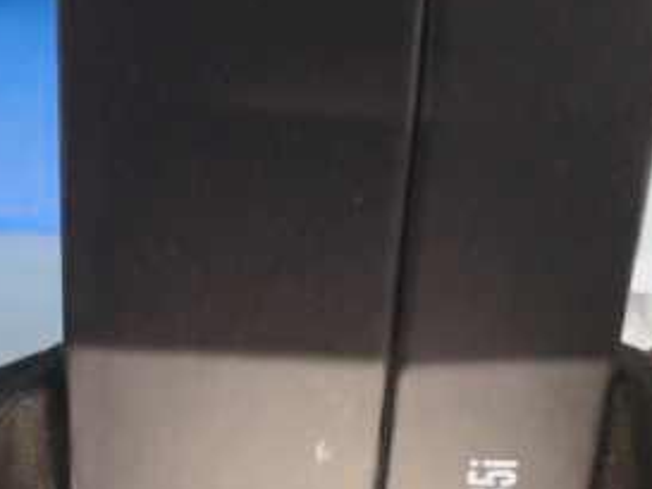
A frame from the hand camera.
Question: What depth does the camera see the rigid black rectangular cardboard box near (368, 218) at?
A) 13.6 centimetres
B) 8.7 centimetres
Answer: A

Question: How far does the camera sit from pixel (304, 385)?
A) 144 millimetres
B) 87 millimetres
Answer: A

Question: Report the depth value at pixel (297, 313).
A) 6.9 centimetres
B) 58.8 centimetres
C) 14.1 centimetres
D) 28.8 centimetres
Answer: C

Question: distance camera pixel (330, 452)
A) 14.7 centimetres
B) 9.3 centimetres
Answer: A

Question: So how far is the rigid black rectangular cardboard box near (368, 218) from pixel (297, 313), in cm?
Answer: 1.2 centimetres

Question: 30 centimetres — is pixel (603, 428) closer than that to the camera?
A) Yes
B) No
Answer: A

